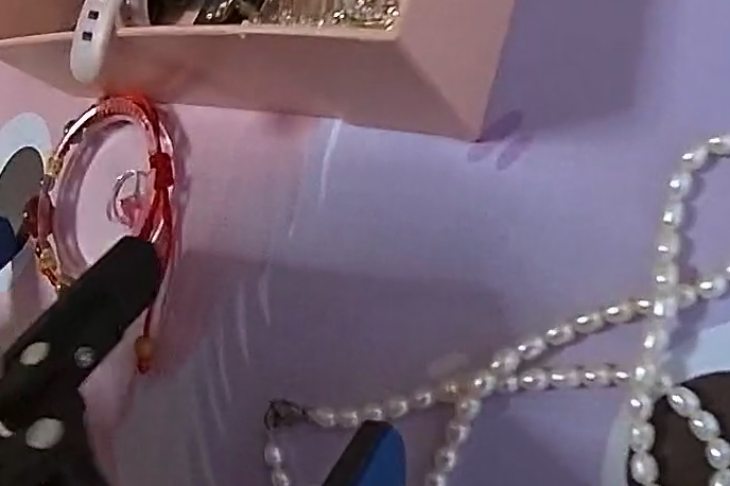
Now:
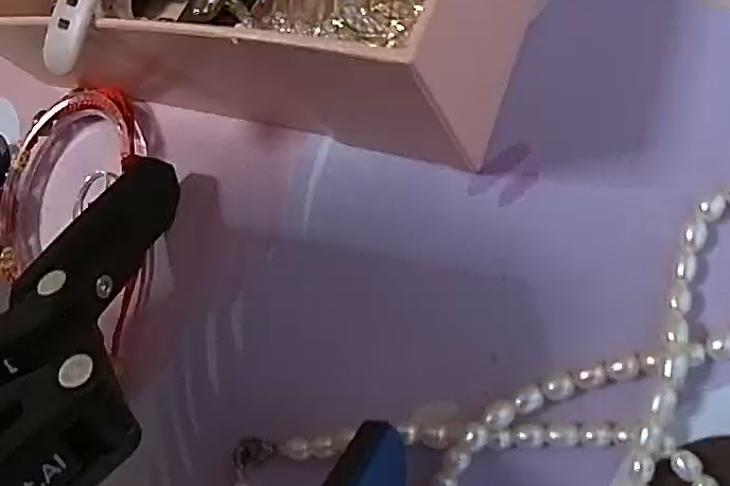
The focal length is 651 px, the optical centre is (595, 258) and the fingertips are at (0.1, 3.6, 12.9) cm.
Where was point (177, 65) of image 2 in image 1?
[196, 66]
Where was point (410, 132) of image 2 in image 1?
[409, 107]
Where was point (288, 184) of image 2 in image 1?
[303, 165]
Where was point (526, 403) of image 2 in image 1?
[529, 350]
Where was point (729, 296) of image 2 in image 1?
[717, 239]
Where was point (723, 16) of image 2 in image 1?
out of view
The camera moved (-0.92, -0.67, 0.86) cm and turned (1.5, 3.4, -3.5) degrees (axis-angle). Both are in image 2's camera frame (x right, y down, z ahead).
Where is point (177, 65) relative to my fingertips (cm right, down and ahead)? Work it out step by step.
Match in image 1: (196, 66)
Lens distortion: too large to triangulate
Depth ≈ 11.0 cm
Right of the camera ≈ -8.6 cm
Down from the camera ≈ -4.0 cm
Offset = (right, down, depth) − fingertips = (-8.6, -4.0, 11.0) − (0.1, 3.6, 12.9) = (-8.7, -7.6, -1.9) cm
Would the fingertips close on that exact spot? no
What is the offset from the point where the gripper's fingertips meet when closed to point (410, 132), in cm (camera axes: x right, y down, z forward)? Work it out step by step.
Match in image 1: (409, 107)
Lens distortion: small
With the camera's turn undone = (409, 107) rotated by (-1.5, -3.4, 3.5) degrees = (377, 110)
Parallax in x = 377 − 410 = -33 px
Pixels from centre = 377 − 595 = -218 px
Depth = (focal length × move right − pixels from centre × move ahead) ÷ parallax = (651 × (-0.92) − (-218) × 0.86) ÷ (-33) = (-598.92 − (-187.48)) ÷ (-33) = -411.44 ÷ (-33) = 12.5 cm
Right of the camera ≈ -3.7 cm
Down from the camera ≈ -2.5 cm
Offset = (right, down, depth) − fingertips = (-3.7, -2.5, 12.5) − (0.1, 3.6, 12.9) = (-3.8, -6.1, -0.4) cm
Would the fingertips close on that exact spot? no
